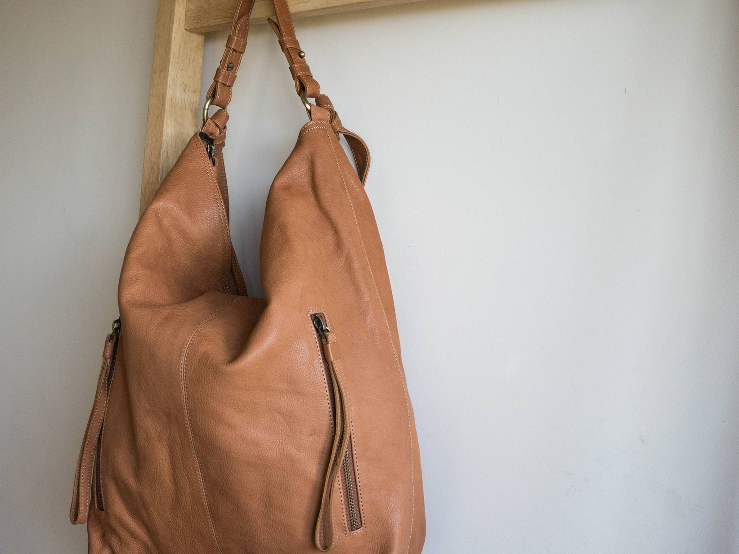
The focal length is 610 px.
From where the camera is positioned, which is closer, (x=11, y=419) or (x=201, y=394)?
(x=201, y=394)

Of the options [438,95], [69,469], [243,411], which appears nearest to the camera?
[243,411]

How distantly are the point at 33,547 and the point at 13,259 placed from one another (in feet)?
1.74

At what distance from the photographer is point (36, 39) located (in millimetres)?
1141

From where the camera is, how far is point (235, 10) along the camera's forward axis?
2.79 feet

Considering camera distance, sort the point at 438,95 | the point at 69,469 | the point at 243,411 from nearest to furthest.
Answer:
the point at 243,411, the point at 438,95, the point at 69,469

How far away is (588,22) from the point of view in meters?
0.72

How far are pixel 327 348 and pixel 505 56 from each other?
0.43 meters

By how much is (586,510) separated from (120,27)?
1.04m

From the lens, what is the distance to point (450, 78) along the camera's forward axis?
796 mm

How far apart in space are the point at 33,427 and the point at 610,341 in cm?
101

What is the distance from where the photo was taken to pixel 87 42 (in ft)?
3.57

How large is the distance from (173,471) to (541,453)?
1.43 ft

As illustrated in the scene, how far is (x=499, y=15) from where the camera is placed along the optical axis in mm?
768

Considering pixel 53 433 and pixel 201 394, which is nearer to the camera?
pixel 201 394

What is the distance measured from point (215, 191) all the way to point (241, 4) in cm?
27

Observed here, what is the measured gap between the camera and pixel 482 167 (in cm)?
77

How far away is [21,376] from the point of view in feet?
3.76

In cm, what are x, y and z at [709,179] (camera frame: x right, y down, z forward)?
(38, -11, 66)

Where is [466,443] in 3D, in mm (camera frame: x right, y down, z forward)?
(127, 216, 781)

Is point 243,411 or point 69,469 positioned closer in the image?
point 243,411

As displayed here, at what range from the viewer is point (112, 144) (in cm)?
106

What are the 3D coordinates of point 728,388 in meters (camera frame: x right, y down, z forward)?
(0.39, 0.12, 0.65)
